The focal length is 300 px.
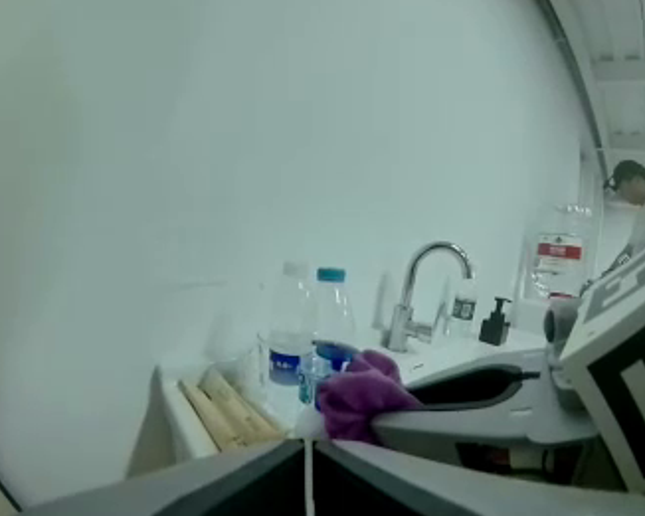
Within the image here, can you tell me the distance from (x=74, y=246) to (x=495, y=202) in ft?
4.185

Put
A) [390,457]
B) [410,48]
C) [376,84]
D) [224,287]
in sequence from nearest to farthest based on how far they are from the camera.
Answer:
[390,457], [224,287], [376,84], [410,48]

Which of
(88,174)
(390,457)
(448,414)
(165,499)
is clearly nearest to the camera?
(165,499)

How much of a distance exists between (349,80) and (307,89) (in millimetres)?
117

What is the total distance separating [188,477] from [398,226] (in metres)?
0.707

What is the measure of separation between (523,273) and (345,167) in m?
1.260

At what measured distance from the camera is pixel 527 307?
1.290 meters

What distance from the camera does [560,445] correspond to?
0.083m

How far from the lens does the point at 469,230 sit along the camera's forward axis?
966mm

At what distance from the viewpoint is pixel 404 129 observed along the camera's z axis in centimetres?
70.7

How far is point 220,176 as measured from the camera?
1.471 ft

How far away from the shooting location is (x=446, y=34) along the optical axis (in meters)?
0.802

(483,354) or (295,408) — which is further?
(483,354)

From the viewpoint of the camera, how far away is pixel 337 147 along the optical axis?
0.584 metres

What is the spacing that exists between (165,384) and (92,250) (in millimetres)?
220

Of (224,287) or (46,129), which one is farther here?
(224,287)

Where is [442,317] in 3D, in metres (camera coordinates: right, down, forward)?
(0.373, 0.179, 0.882)

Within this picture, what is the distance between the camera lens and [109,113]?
0.338 metres

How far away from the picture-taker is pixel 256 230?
1.621ft

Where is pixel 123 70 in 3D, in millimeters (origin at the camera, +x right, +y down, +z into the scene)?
(-272, -272, 340)

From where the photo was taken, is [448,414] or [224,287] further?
[224,287]

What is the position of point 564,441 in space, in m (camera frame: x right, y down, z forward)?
(0.092, 0.066, 0.082)
